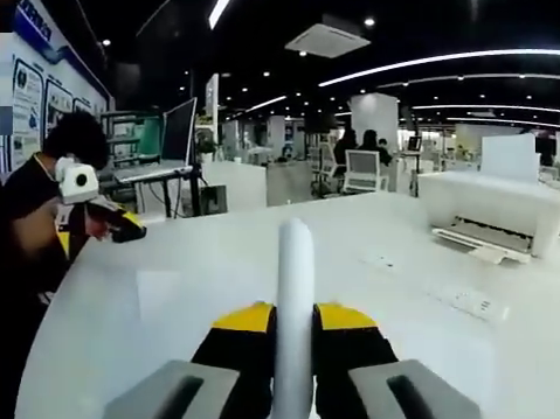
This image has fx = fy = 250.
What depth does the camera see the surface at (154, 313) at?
About 29 centimeters from the camera.

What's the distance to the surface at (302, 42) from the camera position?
Depth: 292 centimeters.

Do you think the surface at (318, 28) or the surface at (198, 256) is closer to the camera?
The surface at (198, 256), by the look of it.

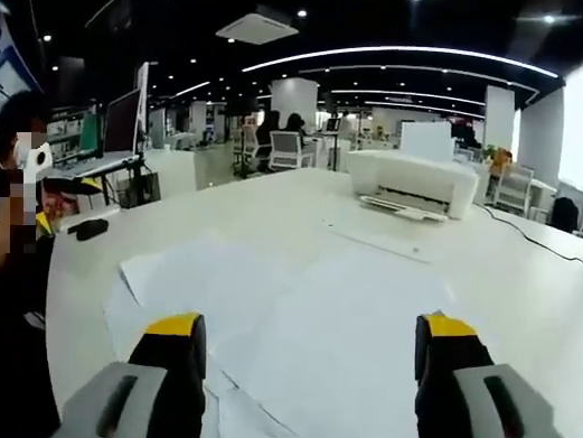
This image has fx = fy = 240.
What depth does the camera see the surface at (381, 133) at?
About 457 centimeters from the camera.

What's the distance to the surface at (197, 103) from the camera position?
Depth: 475 centimeters.

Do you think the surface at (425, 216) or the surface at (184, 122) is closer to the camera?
The surface at (425, 216), by the look of it.

